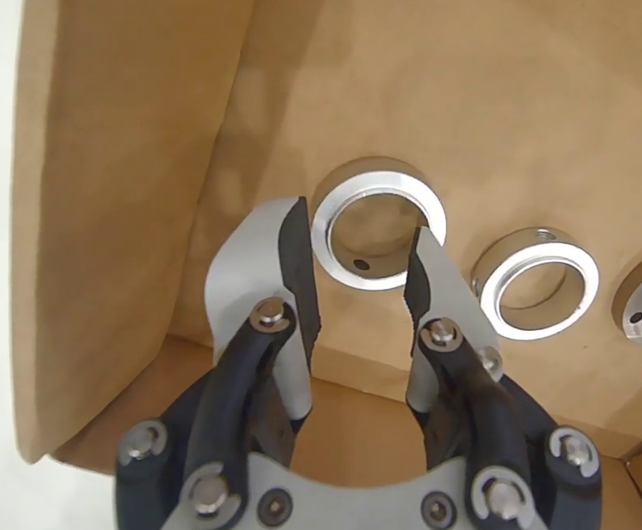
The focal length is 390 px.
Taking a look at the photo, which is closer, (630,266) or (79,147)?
(79,147)

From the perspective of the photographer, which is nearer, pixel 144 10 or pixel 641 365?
pixel 144 10

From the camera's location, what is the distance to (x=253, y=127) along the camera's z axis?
13.2cm

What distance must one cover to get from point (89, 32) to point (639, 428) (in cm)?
31.2

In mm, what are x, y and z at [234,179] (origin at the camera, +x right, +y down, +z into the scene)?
(-32, -31, 142)

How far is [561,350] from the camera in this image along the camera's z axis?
7.23 inches

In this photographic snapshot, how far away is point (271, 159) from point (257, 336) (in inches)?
2.97

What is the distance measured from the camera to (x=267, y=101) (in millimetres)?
128

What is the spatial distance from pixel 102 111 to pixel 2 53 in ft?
0.288

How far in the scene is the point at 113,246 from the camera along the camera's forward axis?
0.108 m

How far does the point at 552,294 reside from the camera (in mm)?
166

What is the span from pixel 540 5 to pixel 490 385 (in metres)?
0.117

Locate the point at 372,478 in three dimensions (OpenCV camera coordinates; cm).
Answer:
(2.3, 9.5, 17.4)

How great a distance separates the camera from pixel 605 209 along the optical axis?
0.472 feet

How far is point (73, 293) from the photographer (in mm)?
101

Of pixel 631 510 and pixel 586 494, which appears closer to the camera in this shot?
pixel 586 494

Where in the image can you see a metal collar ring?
[369, 176]

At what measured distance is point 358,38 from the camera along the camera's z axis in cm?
11.6
